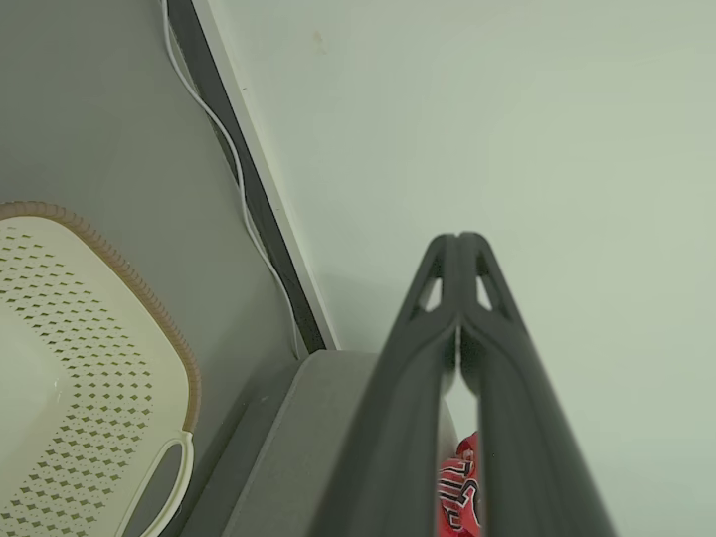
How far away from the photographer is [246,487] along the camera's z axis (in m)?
0.61

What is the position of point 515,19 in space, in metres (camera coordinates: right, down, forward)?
(0.167, -0.268, 0.482)

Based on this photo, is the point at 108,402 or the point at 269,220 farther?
the point at 269,220

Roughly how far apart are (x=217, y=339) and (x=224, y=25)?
0.41m

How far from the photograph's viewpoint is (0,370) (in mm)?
454

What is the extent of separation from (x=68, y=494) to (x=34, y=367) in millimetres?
115

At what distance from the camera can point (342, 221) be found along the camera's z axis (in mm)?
755

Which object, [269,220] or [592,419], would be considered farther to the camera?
[592,419]

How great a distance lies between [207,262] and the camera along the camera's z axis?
2.263 feet

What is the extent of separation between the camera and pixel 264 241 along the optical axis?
0.80m

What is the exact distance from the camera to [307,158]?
2.259 feet

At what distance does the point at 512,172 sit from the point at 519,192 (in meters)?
0.03

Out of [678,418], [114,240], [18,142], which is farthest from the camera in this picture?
[678,418]

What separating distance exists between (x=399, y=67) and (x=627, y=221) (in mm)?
360

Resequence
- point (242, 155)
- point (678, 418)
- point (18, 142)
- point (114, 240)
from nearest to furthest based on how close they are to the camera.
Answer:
point (18, 142)
point (114, 240)
point (242, 155)
point (678, 418)

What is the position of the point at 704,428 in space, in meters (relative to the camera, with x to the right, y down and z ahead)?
(0.621, 0.294, 0.807)

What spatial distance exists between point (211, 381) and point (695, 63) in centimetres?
70.7

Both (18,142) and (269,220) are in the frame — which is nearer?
(18,142)

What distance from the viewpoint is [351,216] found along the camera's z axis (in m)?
0.74

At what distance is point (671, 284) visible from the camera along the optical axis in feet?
2.10

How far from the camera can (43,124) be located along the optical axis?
47.3 centimetres

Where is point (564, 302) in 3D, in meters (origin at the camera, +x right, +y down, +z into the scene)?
(0.323, 0.056, 0.733)

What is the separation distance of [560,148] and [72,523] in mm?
604
